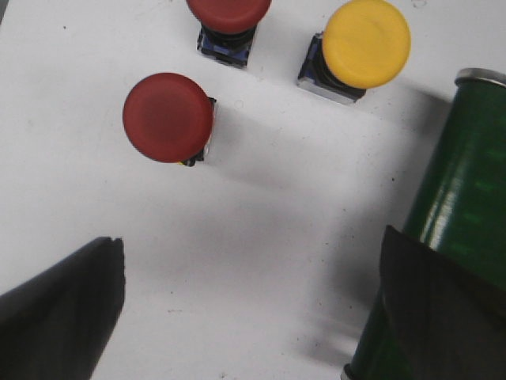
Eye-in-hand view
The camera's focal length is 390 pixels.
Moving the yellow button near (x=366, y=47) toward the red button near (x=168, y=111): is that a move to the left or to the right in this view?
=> left
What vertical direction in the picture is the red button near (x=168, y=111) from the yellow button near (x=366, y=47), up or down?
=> down
